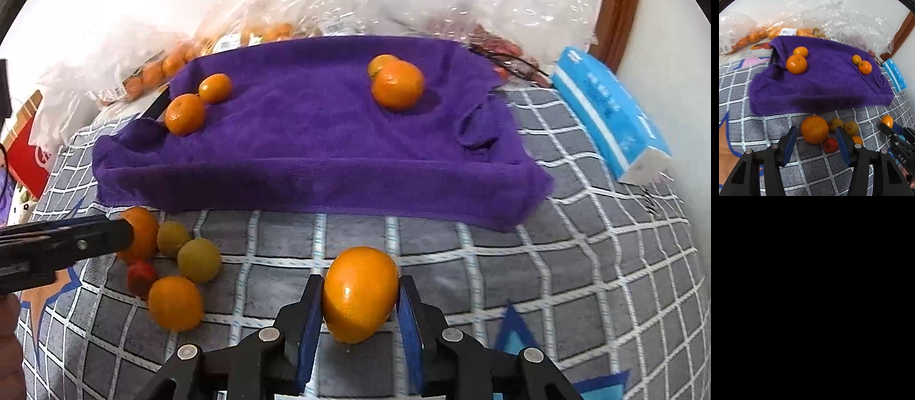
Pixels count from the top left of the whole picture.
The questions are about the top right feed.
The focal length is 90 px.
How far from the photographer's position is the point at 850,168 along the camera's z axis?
11.7 cm

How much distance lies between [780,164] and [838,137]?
0.228 feet

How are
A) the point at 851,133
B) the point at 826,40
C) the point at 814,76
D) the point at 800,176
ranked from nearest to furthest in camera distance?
1. the point at 800,176
2. the point at 851,133
3. the point at 814,76
4. the point at 826,40

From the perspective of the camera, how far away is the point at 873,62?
280mm

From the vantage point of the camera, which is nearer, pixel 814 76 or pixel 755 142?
pixel 755 142

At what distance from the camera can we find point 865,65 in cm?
22.9

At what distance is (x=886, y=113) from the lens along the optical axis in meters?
0.205

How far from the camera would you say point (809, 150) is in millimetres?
121

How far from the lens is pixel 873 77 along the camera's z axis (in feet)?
0.864

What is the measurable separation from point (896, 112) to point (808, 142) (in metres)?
0.292

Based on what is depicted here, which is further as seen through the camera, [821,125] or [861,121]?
[861,121]

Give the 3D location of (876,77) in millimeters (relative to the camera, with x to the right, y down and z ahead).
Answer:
(196, -69, 256)

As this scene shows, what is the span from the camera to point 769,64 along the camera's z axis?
5.64 inches

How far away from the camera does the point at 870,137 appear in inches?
6.34

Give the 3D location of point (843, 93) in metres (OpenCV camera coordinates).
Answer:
(0.056, -0.010, 0.191)

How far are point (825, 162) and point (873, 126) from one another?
13.4cm

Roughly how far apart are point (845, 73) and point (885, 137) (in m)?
0.196
